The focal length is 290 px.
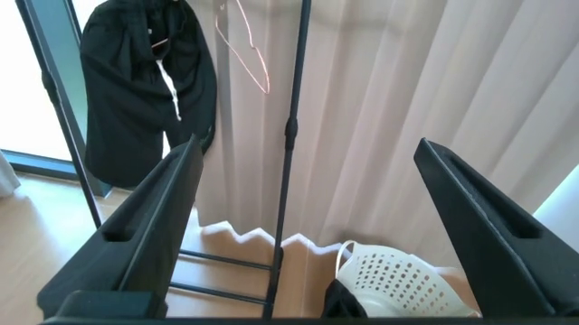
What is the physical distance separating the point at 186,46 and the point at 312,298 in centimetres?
111.0

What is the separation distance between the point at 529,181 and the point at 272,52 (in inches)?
41.32

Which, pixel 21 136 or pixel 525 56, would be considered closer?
pixel 525 56

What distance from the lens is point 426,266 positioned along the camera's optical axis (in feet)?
3.625

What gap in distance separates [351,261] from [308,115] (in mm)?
559

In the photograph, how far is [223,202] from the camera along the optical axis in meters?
1.418

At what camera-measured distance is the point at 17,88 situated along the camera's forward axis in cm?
137.2

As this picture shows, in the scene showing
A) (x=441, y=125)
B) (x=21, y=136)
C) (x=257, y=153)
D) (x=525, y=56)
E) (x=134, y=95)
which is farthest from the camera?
(x=21, y=136)

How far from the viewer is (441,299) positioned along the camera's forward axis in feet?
3.497

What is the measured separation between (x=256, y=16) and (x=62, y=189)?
147.0 centimetres

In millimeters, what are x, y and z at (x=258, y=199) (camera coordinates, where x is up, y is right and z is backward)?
(-165, -140, -1381)

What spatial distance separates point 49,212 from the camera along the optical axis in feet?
4.805

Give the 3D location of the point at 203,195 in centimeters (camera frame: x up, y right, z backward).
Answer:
(-14.4, -38.8, -133.8)

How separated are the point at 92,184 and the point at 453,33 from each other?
170.0 centimetres

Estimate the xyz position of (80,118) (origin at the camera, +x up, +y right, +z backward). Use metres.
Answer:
(0.211, -0.961, -1.342)

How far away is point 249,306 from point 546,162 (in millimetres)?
1249

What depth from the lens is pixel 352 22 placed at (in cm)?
84.9

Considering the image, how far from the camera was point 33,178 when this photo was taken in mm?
1627

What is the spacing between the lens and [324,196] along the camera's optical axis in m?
1.271

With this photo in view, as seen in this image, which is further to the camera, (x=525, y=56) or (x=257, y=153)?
(x=257, y=153)

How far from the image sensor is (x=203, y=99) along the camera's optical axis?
0.927 metres

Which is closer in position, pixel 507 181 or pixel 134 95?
pixel 134 95

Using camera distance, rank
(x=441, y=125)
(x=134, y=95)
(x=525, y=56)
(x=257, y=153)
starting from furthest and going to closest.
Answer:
(x=257, y=153) > (x=441, y=125) > (x=525, y=56) > (x=134, y=95)
